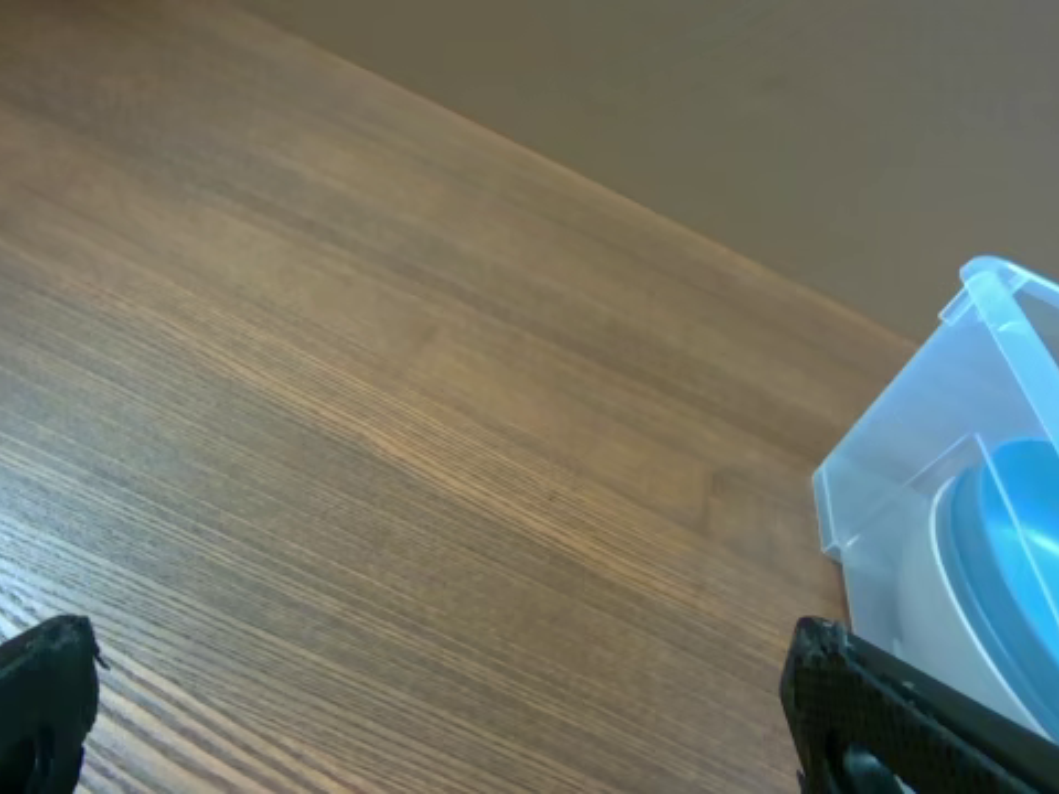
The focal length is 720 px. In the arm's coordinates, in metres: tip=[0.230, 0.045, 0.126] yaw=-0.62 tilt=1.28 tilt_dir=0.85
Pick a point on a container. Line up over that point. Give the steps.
Container: at (980, 481)
Spot straight below the gripper: below the image
Gap right in the image: about 0.235 m
Gap up in the image: about 0.130 m
Image right, in the arm's axes = (cos(yaw), sin(yaw)) = (cos(-0.62), sin(-0.62)) = (0.814, -0.581)
Image up, in the arm's axes = (-sin(yaw), cos(yaw)) = (0.581, 0.814)
Move = gap right * image right + gap up * image up = 0.235 * (0.814, -0.581) + 0.130 * (0.581, 0.814) = (0.267, -0.031) m
Target = tip + move = (0.230, 0.045) + (0.267, -0.031) = (0.497, 0.014) m
Distance to move = sqrt(0.267^2 + (-0.031)^2) = 0.269 m
Lined up already (within 0.02 m)? 0.269 >= 0.02, so no
